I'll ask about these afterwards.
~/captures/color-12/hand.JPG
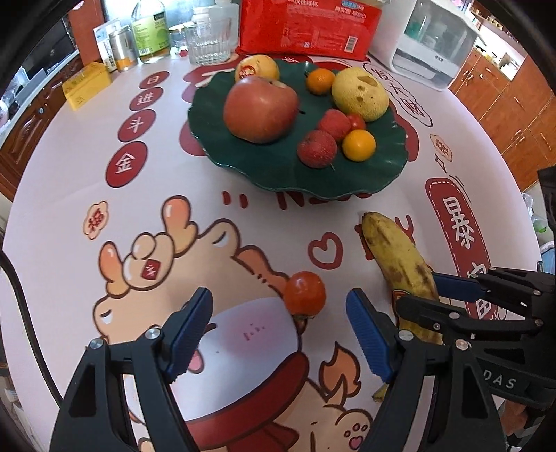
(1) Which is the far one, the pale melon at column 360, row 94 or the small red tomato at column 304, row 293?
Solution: It would be the pale melon.
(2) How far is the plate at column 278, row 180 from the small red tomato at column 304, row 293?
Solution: Estimated: 8.4 centimetres.
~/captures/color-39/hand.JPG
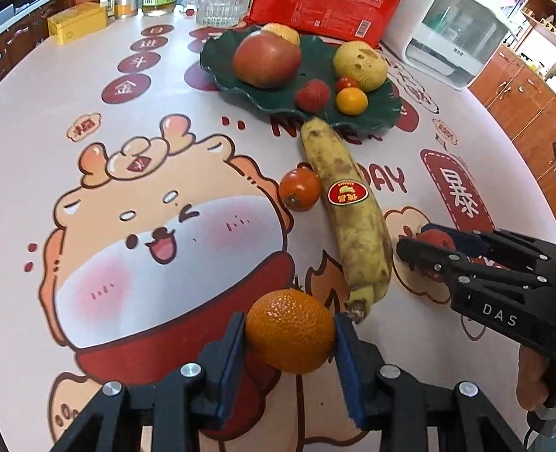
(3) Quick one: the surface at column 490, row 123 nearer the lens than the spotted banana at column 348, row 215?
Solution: No.
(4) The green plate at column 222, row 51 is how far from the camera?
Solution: Close to 26.0 centimetres.
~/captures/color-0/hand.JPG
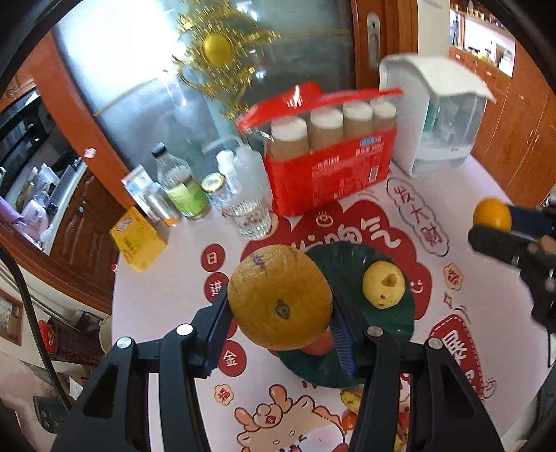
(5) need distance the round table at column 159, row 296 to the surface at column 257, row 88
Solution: Somewhere around 49.0 centimetres.
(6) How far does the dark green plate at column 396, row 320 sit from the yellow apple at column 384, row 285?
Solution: Just about 7.3 centimetres.
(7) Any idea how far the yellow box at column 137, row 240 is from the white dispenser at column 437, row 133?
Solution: Around 73.5 centimetres, point to point.
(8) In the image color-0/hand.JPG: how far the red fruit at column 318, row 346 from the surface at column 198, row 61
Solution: Somewhere around 53.5 centimetres.
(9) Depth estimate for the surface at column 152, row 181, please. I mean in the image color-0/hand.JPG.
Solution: Somewhere near 44.3 centimetres.
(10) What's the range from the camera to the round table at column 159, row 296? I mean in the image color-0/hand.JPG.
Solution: Looks like 39.2 centimetres.
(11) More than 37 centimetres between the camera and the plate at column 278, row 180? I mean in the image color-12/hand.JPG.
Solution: No.
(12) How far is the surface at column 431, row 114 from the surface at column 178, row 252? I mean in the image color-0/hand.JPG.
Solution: Around 65.3 centimetres.
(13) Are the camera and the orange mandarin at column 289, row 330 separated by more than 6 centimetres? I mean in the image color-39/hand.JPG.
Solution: Yes.
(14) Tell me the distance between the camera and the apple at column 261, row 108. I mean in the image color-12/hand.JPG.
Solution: 14.7 centimetres.
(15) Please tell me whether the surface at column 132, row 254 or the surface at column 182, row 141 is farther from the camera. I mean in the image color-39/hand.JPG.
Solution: It's the surface at column 182, row 141.
